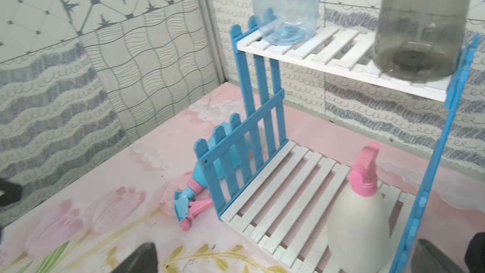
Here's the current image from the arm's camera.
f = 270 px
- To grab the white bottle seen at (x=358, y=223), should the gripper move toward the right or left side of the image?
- Right
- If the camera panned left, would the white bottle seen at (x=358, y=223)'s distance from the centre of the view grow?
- Yes
